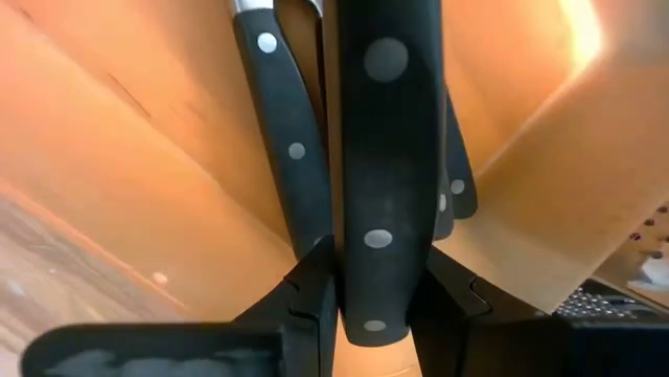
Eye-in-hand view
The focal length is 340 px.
Input: I'd like to know which is nearer the camera: pixel (331,261) or pixel (148,146).
Output: Pixel (331,261)
Input: I'd like to know which is nearer the camera: pixel (258,74) or pixel (480,71).
Output: Pixel (258,74)
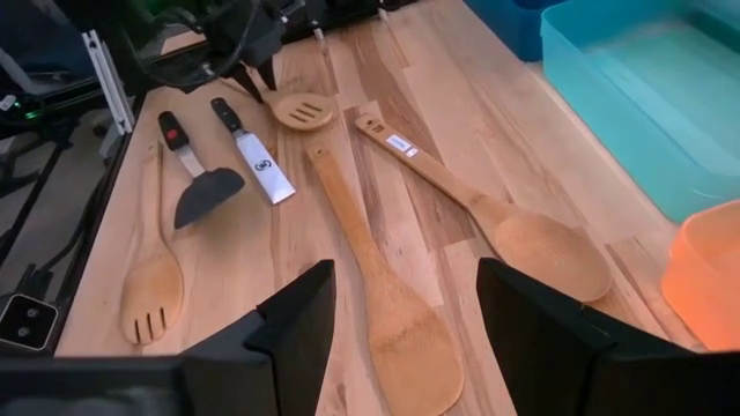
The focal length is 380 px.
Input: I'd like to know which is nearer the camera: pixel (331,251) or pixel (191,114).
Output: Pixel (331,251)
Input: I'd like to know which is nearer the camera: pixel (81,29) or pixel (60,146).
Output: Pixel (81,29)
